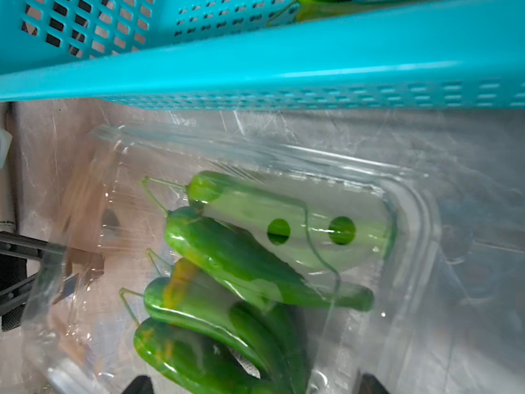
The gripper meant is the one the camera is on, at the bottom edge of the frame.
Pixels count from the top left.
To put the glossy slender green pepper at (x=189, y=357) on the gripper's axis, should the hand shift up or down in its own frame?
down
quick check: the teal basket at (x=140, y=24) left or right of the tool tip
left
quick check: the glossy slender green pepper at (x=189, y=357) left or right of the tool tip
left
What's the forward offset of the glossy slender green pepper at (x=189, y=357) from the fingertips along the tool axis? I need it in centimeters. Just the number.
4.7
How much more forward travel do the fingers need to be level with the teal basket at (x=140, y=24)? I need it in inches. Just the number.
8.9
